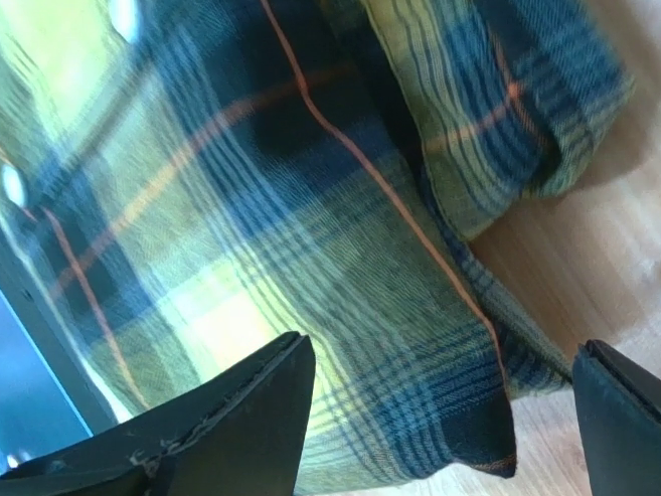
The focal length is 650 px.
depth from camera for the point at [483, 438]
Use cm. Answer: 16.1 centimeters
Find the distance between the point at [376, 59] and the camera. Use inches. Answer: 6.9 inches
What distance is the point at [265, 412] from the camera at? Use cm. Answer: 11.8 centimeters
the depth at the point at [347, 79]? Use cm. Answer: 16.5 centimeters
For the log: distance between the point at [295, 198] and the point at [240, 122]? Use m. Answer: 0.022 meters
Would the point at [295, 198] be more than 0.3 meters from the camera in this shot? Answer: No
